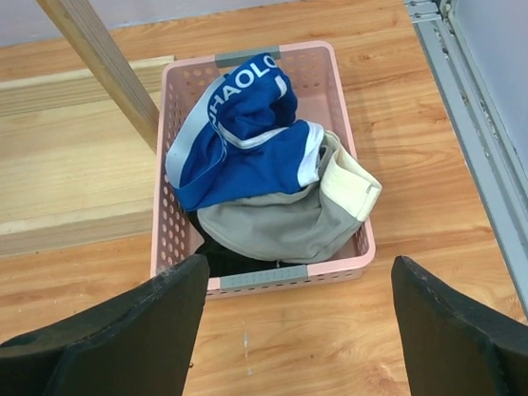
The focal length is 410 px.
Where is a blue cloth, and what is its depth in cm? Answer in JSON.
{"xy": [243, 152], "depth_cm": 43.8}
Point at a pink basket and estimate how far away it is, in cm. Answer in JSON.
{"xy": [306, 61], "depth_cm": 51.5}
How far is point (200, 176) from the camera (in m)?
0.409
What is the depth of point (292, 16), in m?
0.646
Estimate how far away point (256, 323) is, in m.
0.434
